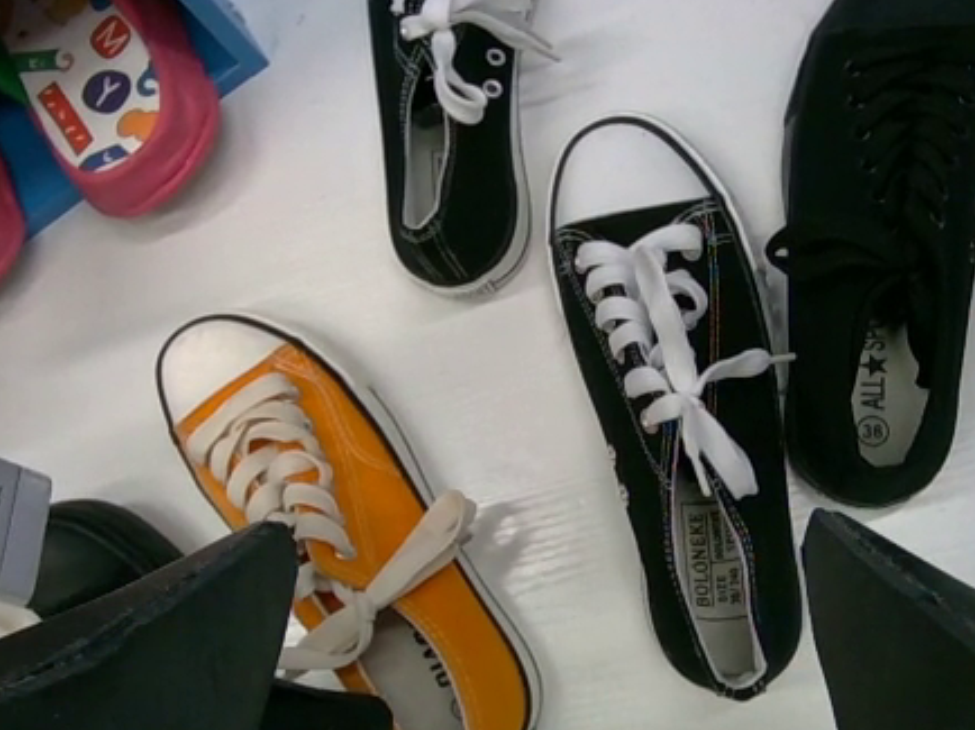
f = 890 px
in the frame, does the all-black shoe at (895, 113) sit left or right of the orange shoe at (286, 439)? right
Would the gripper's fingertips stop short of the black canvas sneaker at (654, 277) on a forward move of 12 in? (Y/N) N
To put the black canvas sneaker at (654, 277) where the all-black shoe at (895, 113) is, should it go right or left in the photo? right
